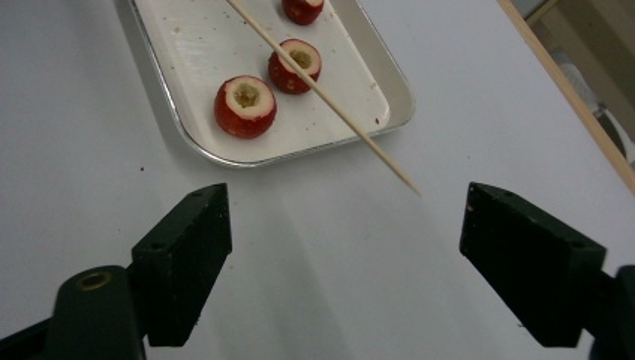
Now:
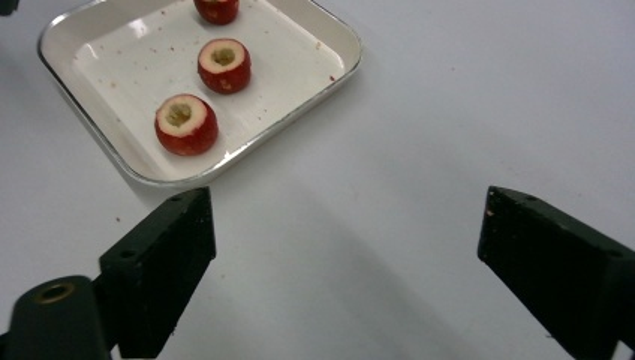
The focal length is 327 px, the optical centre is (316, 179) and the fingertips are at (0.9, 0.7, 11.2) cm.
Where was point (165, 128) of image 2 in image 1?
[230, 102]
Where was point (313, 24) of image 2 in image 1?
[377, 66]
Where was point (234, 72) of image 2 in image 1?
[305, 78]
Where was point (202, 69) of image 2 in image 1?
[277, 61]
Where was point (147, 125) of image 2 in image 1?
[201, 87]
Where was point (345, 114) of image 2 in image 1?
[377, 159]
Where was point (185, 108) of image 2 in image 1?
[252, 91]
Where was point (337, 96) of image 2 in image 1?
[376, 140]
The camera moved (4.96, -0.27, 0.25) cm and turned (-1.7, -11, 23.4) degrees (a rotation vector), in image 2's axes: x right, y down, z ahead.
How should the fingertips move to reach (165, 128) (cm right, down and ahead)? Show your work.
Same point in image 1: (230, 102)
Lens distortion: small
Without the rotation = (230, 102) rotated by (1.7, 11, -23.4) degrees = (268, 122)
Disparity in x = 268 - 165 = 103 px
Pixels from centre = 268 - 316 = -48 px
Depth = (focal length × move right - pixels from centre × move ahead) / disparity = (327 × 4.96 - (-48) × 0.25) / 103 = (1621.92 - (-12)) / 103 = 1633.92 / 103 = 15.9 cm
Right of the camera = (x - centre x) × depth / focal length = (165 - 316) × 15.9 / 327 = -7.3 cm
Down from the camera = (y - centre y) × depth / focal length = (128 - 179) × 15.9 / 327 = -2.5 cm
From the fingertips = (right, down, depth) - fingertips = (-7.3, -2.5, 15.9) - (0.9, 0.7, 11.2) = (-8.2, -3.2, 4.7) cm
Between the fingers? no
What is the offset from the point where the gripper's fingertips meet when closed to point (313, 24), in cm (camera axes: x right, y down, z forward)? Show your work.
Same point in image 1: (377, 66)
Lens distortion: small
Without the rotation = (377, 66) rotated by (1.7, 11, -23.4) degrees = (388, 21)
Disparity in x = 388 - 313 = 75 px
Pixels from centre = 388 - 316 = 72 px
Depth = (focal length × move right - pixels from centre × move ahead) / disparity = (327 × 4.96 - 72 × 0.25) / 75 = (1621.92 - 18) / 75 = 1603.92 / 75 = 21.4 cm
Right of the camera = (x - centre x) × depth / focal length = (313 - 316) × 21.4 / 327 = -0.2 cm
Down from the camera = (y - centre y) × depth / focal length = (24 - 179) × 21.4 / 327 = -10.1 cm
From the fingertips = (right, down, depth) - fingertips = (-0.2, -10.1, 21.4) - (0.9, 0.7, 11.2) = (-1.1, -10.8, 10.2) cm
Between the fingers? no
